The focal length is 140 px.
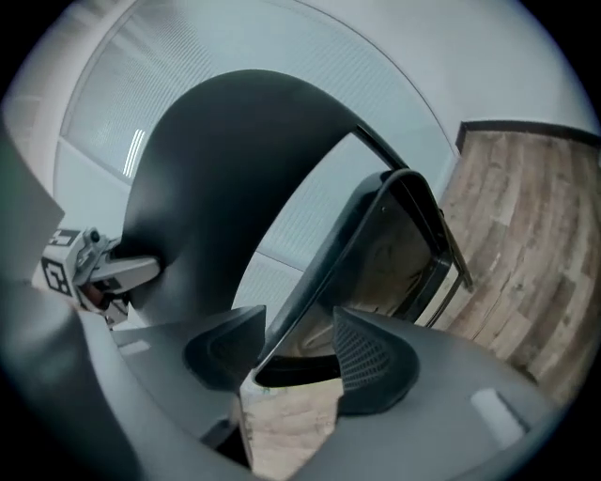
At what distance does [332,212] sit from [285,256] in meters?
0.28

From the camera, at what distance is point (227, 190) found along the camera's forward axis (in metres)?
0.14

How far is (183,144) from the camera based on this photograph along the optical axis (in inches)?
4.29

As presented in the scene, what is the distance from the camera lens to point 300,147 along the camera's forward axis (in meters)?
0.14

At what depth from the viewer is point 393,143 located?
0.51 meters

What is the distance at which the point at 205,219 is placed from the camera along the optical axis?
140 mm

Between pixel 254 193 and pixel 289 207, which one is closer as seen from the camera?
pixel 254 193

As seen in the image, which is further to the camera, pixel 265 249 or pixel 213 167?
pixel 265 249

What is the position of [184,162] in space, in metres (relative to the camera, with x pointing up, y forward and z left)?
(0.081, 0.115, 0.122)

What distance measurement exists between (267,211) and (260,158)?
5.8 centimetres

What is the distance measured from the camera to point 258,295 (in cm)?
65.5

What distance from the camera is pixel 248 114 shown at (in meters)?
0.12

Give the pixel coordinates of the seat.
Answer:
[394,253]

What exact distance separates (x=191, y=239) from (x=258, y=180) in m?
0.10

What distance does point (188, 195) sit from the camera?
12.6 cm

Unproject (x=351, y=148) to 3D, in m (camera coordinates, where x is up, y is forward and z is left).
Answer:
(0.364, 0.500, -0.210)
